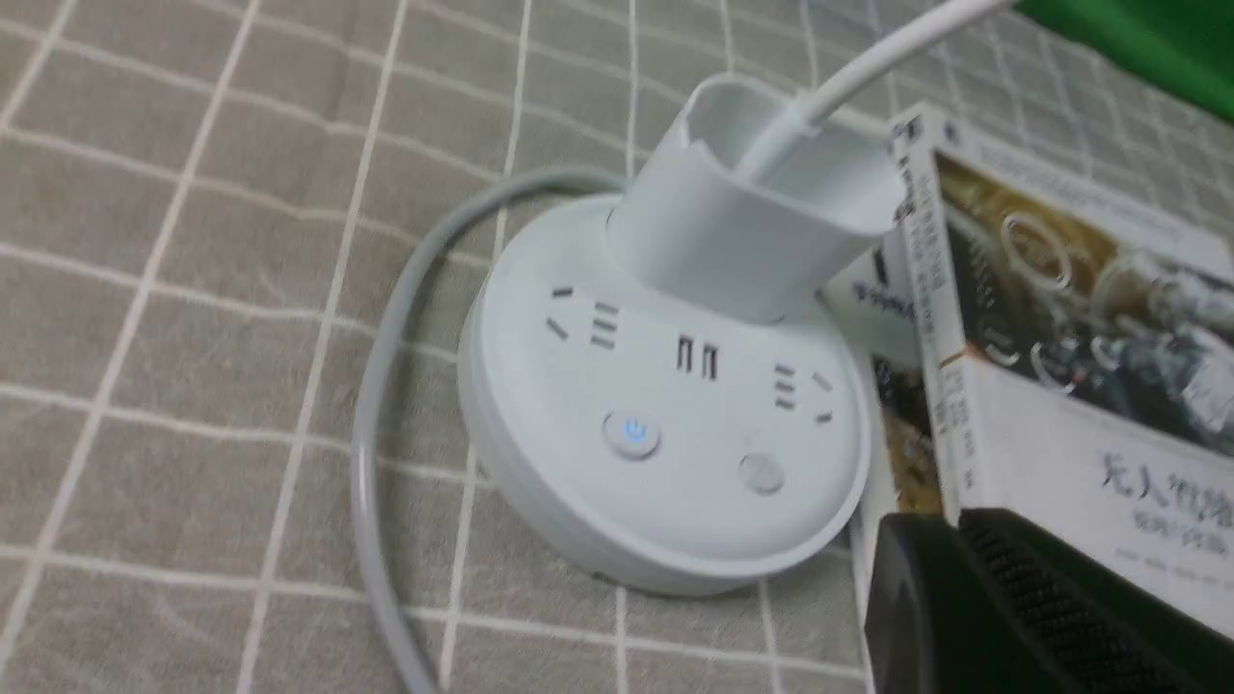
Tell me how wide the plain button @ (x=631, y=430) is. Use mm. About 16 mm.
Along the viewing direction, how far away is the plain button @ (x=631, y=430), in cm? About 23.5 cm.
